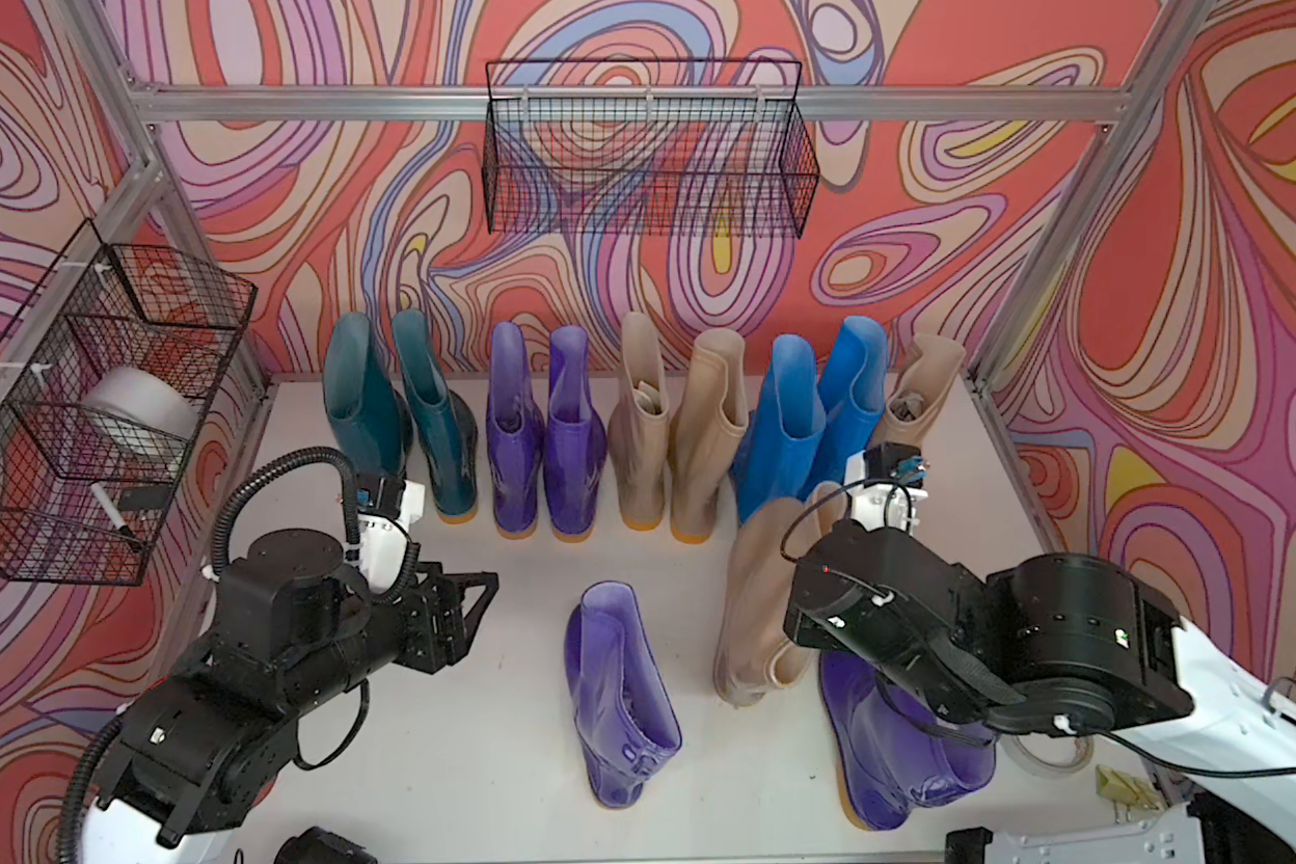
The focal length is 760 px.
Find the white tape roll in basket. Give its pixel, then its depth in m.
(136, 395), 0.749 m
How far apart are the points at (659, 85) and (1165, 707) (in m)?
0.823
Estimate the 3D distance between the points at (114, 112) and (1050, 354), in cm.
127.0
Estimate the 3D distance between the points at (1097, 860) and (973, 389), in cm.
83.4
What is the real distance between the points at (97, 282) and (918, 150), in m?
0.993
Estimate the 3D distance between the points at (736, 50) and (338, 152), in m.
0.509
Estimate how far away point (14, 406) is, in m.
0.679
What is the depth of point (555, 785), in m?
0.834
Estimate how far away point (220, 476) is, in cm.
115.3
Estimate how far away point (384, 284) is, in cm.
113.8
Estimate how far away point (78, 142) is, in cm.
84.2
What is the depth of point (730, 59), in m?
0.900
